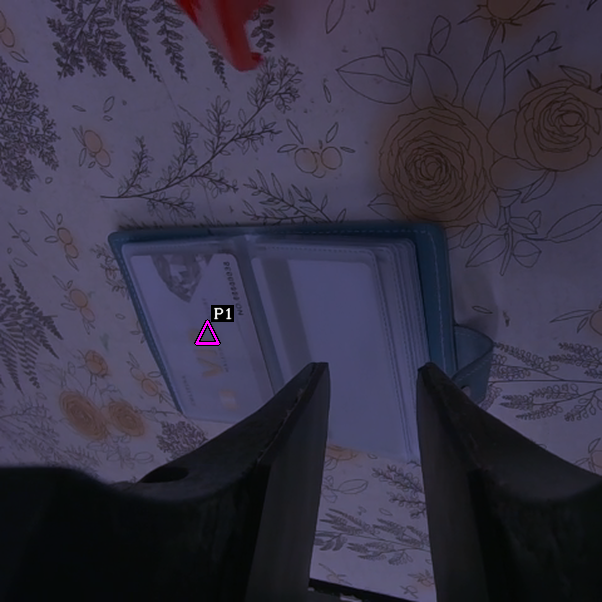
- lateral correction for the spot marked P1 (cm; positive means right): -7.4
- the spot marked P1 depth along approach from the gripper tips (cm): 6.5
